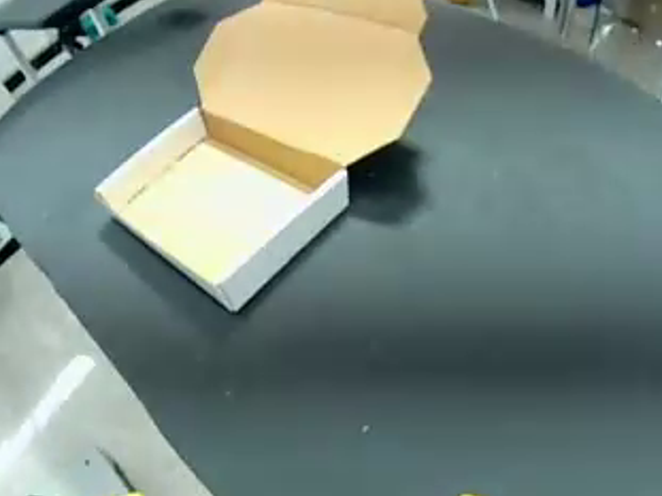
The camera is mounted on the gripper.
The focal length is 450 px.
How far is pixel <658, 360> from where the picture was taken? 28.4 centimetres
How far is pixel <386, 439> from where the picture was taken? 27.7 centimetres
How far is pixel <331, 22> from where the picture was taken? 39.4 centimetres
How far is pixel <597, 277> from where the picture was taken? 33.4 centimetres
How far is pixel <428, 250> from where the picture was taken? 36.3 centimetres
